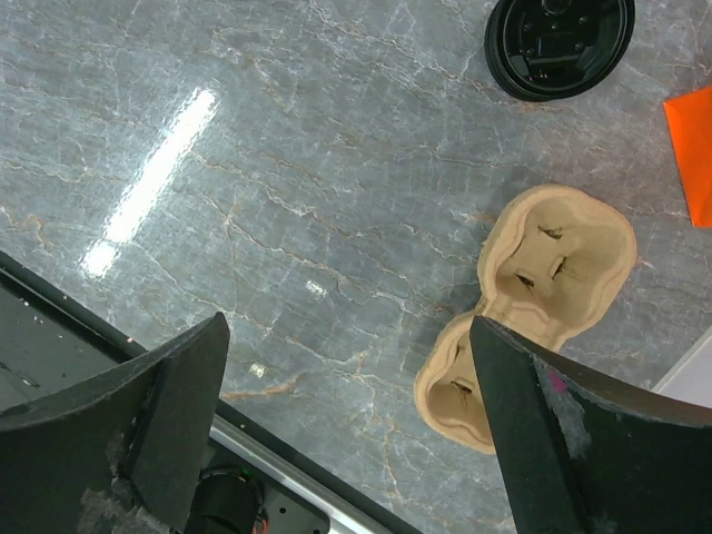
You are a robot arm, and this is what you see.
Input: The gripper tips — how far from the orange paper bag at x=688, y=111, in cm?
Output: The gap is 37.7 cm.
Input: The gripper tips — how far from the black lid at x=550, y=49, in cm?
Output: The gap is 28.6 cm.
